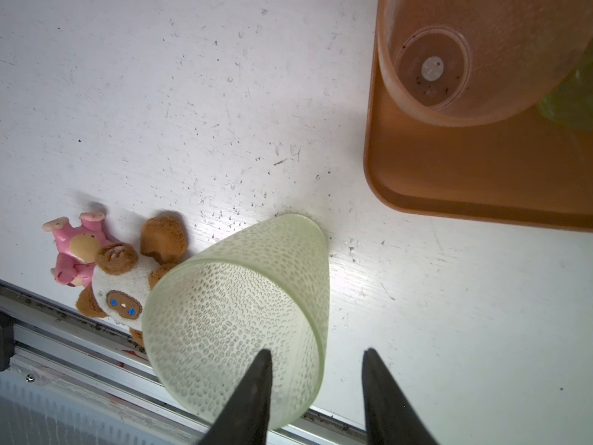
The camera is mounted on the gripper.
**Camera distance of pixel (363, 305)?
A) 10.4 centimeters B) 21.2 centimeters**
B)

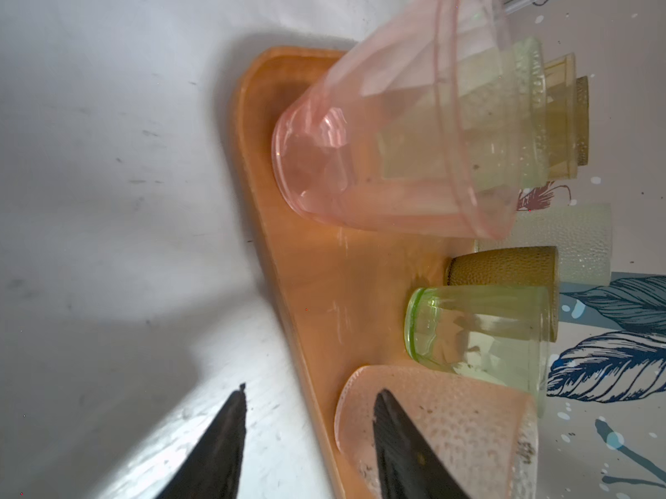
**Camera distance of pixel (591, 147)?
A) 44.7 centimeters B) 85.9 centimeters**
A)

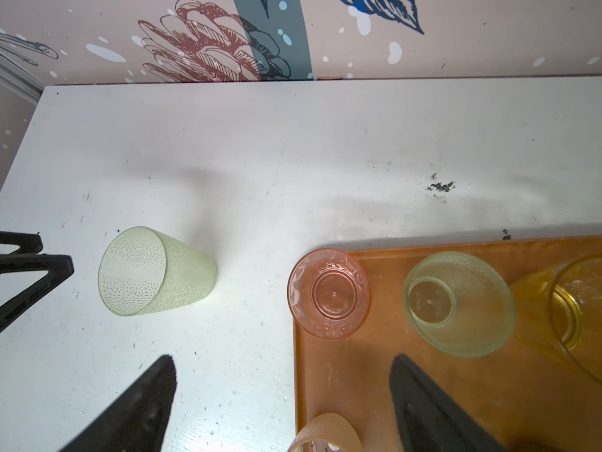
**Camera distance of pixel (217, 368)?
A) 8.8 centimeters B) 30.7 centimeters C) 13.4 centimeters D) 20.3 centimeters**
B)

